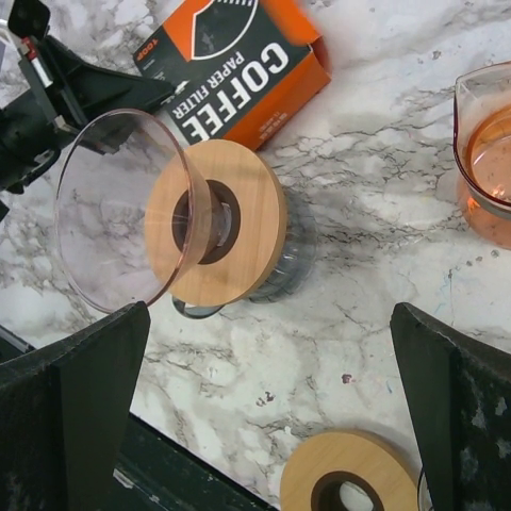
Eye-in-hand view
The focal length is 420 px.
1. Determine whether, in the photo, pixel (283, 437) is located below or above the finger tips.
below
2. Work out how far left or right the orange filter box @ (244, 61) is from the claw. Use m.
left: 0.027
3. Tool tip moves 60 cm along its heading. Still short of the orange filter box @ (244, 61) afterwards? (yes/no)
no
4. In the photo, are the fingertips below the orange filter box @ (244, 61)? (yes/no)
yes
